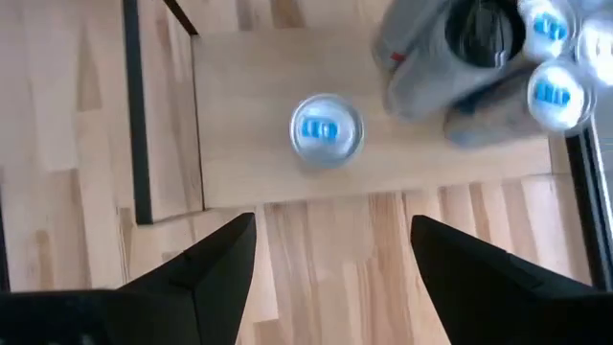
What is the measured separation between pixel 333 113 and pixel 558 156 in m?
0.361

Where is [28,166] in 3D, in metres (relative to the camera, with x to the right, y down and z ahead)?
(-0.350, -0.007, 0.378)

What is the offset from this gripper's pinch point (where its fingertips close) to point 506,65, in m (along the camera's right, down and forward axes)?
(0.119, -0.090, 0.097)

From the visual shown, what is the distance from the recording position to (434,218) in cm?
39.8

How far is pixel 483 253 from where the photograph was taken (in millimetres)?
75

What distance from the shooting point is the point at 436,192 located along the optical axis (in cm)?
40.0

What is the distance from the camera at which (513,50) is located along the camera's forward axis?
20.6cm

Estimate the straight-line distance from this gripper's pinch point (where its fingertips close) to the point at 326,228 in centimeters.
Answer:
28.7

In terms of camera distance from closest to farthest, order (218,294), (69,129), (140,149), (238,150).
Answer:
(218,294), (140,149), (238,150), (69,129)

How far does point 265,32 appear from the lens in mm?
353

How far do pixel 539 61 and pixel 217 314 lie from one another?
0.890 ft

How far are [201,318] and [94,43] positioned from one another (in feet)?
1.496

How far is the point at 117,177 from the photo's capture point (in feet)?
1.254

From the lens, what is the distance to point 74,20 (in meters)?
0.389

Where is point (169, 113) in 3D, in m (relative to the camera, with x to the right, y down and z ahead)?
(-0.181, -0.074, 0.389)

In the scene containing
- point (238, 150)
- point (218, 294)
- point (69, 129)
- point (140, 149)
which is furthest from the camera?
point (69, 129)

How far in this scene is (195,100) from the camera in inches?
13.64

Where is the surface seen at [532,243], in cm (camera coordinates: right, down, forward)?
(28.6, 9.3, 40.2)

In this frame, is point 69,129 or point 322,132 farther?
point 69,129

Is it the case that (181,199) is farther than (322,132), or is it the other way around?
(181,199)

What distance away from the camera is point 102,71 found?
0.388 meters

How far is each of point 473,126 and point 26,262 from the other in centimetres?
53.0

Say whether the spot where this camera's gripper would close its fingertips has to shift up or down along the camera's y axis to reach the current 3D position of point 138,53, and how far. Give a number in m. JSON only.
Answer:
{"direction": "up", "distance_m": 0.101}

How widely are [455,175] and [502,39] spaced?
0.595 feet

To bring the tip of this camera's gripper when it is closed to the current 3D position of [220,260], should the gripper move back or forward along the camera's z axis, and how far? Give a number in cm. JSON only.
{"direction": "back", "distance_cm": 3.8}

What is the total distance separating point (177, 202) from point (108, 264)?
111mm

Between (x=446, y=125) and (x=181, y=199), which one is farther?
(x=181, y=199)
